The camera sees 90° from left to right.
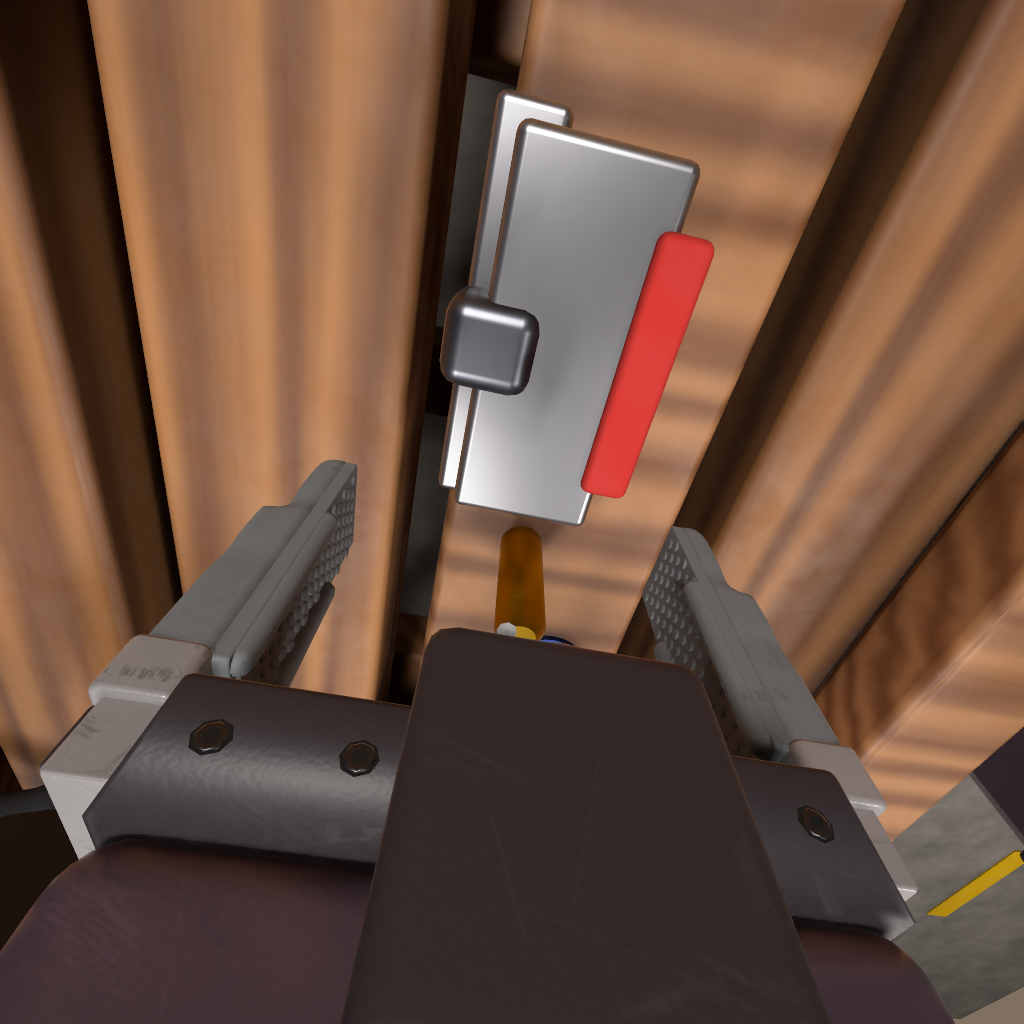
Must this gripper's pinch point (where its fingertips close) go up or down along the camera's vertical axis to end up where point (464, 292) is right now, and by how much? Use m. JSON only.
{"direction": "up", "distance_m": 0.086}

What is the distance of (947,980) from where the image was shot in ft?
9.278

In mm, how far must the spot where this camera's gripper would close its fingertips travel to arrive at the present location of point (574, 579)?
182

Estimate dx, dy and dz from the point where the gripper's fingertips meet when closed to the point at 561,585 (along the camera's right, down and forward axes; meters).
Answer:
(0.033, 0.042, 0.176)

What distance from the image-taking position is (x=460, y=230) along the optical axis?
3.318 ft

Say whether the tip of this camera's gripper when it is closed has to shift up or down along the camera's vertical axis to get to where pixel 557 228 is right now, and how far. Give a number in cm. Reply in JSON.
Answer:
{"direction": "up", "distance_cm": 10.0}

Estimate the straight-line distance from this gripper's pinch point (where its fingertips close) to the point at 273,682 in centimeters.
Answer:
7.7

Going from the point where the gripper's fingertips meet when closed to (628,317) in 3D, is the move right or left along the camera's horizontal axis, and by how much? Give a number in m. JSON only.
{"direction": "right", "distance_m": 0.042}

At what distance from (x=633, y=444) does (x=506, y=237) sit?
8.8cm

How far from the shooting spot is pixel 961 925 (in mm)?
2486

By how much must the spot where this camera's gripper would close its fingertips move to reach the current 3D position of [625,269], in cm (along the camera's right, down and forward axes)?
(3.9, -8.9, 1.5)

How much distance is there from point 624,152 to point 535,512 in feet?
0.433

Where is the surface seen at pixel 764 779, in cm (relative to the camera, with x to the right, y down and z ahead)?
(3.6, 3.8, 7.2)

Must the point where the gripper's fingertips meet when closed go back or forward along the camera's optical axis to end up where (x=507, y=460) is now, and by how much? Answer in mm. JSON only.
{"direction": "forward", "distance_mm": 53}

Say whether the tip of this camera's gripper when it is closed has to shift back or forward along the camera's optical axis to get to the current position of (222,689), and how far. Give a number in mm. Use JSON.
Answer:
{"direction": "back", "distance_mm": 91}

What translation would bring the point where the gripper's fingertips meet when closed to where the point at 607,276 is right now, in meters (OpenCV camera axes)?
(0.034, -0.088, 0.016)

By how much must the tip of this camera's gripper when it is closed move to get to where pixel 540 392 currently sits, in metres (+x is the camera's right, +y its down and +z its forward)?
(0.012, -0.053, 0.038)

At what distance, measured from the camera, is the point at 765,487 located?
0.963 feet

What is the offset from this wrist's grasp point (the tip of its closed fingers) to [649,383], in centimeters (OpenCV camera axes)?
(5.2, -5.4, 3.1)

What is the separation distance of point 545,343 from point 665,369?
1.78 inches
